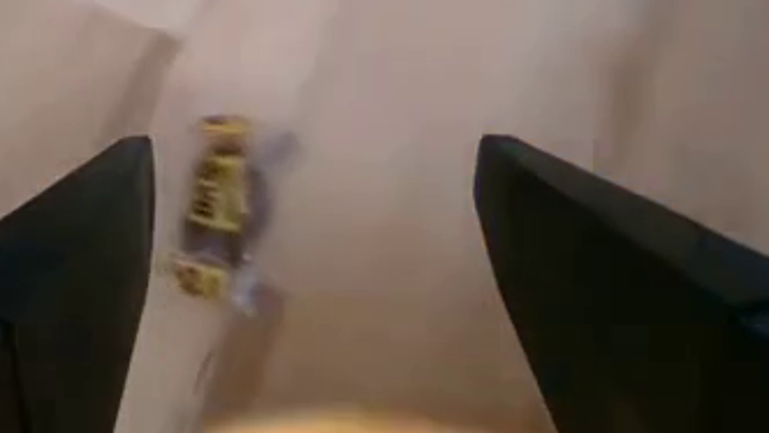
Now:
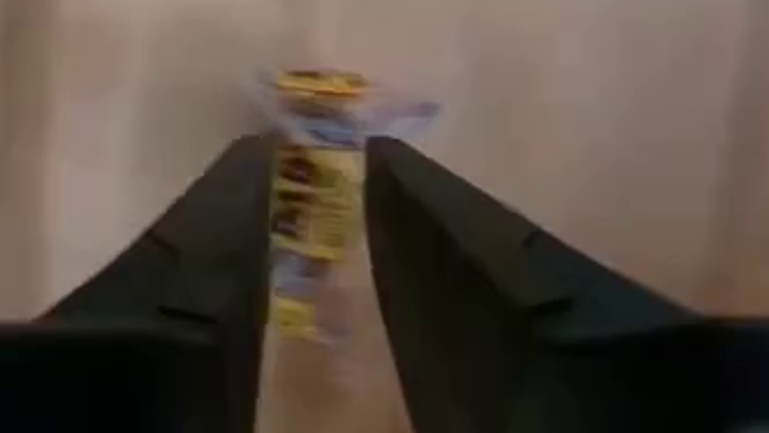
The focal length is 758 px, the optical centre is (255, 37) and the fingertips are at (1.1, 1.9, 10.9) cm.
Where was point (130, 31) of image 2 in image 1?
[208, 85]
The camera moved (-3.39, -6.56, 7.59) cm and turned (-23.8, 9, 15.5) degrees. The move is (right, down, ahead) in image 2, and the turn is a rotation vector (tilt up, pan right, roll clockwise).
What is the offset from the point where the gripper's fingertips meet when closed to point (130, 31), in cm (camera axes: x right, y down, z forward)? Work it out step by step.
Same point in image 1: (208, 85)
Lens distortion: small
Without the rotation = (208, 85) rotated by (23.8, -9, -15.5) degrees = (50, -211)
Parallax in y = -211 - 31 = -242 px
Pixels from centre = -211 - 37 = -248 px
Depth = (focal length * move down - pixels from centre * move ahead) / parallax = (758 * (-6.56) - (-248) * 7.59) / (-242) = (-4972.48 - (-1882.32)) / (-242) = -3090.16 / (-242) = 12.8 cm
Right of the camera = (x - centre x) * depth / focal length = (130 - 255) * 12.8 / 758 = -2.1 cm
Down from the camera = (y - centre y) * depth / focal length = (31 - 37) * 12.8 / 758 = -0.1 cm
From the fingertips = (right, down, depth) - fingertips = (-2.1, -0.1, 12.8) - (1.1, 1.9, 10.9) = (-3.2, -2.0, 1.9) cm
If I closed now, would that point be between the fingertips? no
